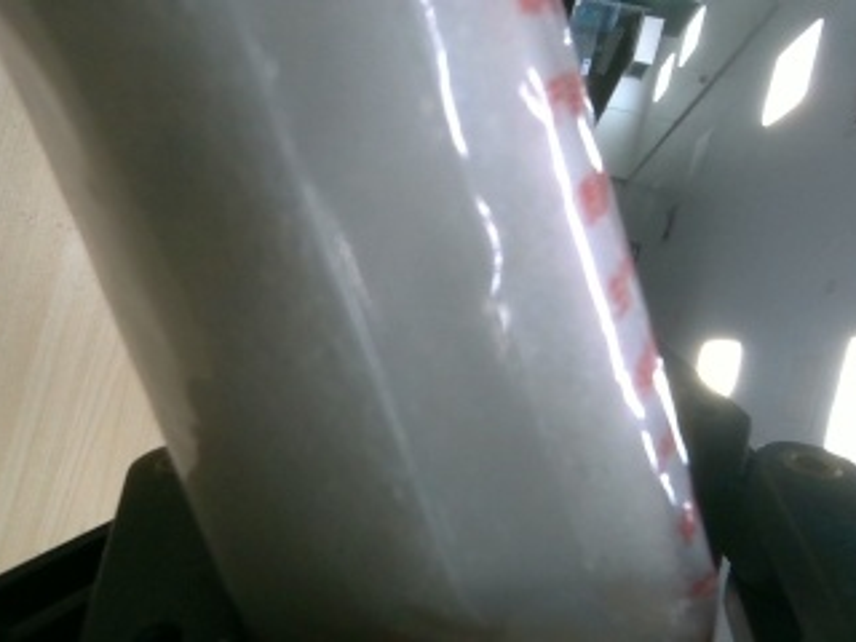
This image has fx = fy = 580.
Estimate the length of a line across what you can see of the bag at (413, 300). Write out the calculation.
Physical size ≈ 5.4 cm
Edge pixels: (140, 376), (625, 242)
Apparent size = sqrt((625 - 140)^2 + (376 - 242)^2) = 503 px
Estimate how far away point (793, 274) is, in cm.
249.8
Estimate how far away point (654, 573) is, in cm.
6.6
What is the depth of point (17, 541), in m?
0.247
